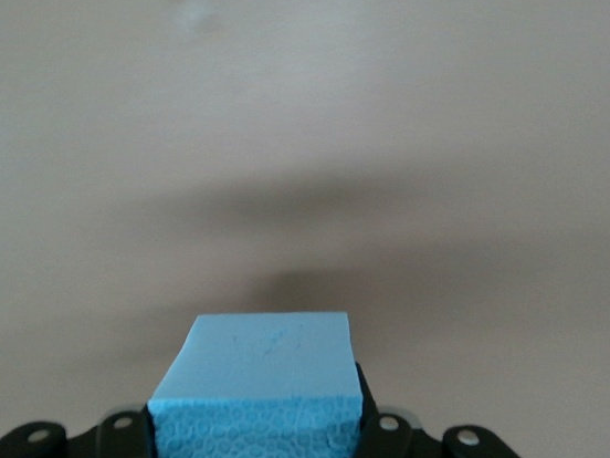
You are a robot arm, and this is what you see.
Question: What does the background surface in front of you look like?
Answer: Plain, smooth and greyish-beige

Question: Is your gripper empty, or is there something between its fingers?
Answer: Something is between its fingers

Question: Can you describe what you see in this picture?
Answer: A light blue, foam-like block sits between the black fingers of my gripper, in front of a plain greyish-beige surface with soft, dark shadows on it.

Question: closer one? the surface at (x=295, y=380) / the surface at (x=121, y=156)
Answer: surface at (x=295, y=380)

